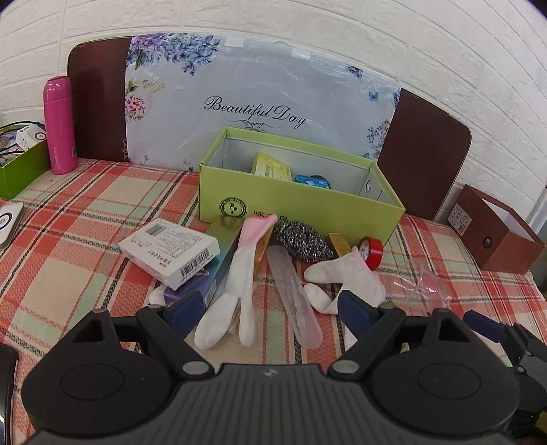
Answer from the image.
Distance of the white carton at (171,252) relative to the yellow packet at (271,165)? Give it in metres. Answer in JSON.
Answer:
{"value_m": 0.243}
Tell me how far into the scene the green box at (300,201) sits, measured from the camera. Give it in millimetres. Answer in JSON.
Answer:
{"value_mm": 317}
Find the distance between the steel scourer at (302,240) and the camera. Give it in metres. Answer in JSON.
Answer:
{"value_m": 0.311}
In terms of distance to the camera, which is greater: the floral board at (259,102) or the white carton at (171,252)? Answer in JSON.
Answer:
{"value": "floral board"}
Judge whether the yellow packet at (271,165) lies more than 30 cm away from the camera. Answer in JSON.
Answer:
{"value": true}
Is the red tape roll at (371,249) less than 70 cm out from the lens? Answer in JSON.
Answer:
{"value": true}
